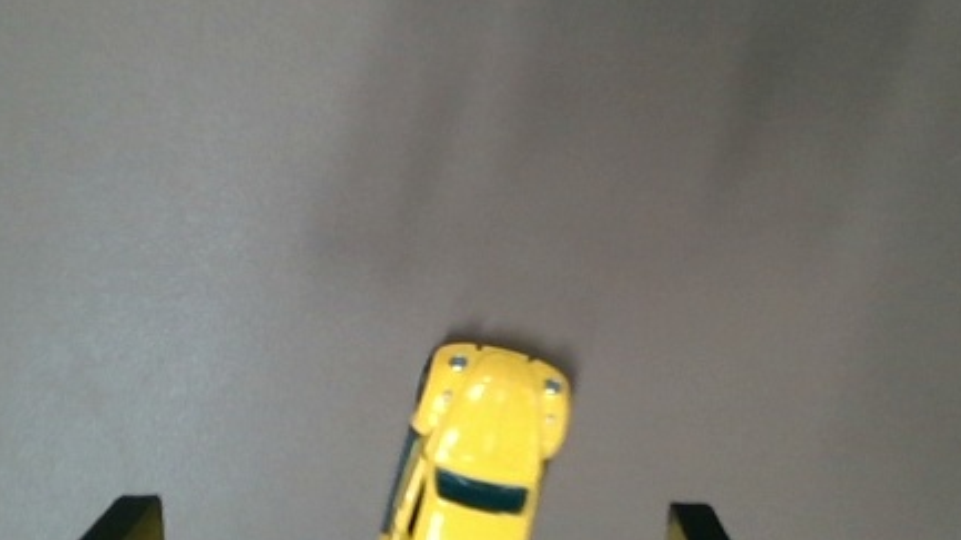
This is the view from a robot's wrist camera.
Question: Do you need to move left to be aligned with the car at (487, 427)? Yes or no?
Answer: No

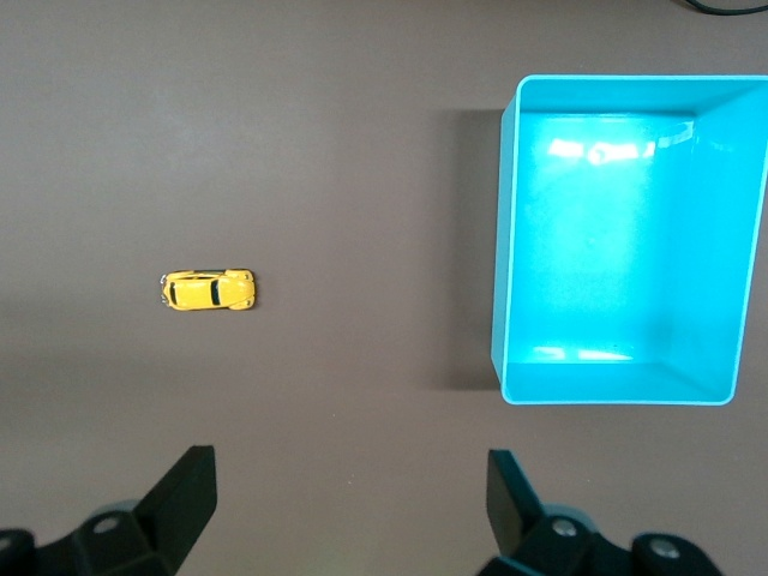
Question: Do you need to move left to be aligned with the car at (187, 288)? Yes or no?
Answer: Yes

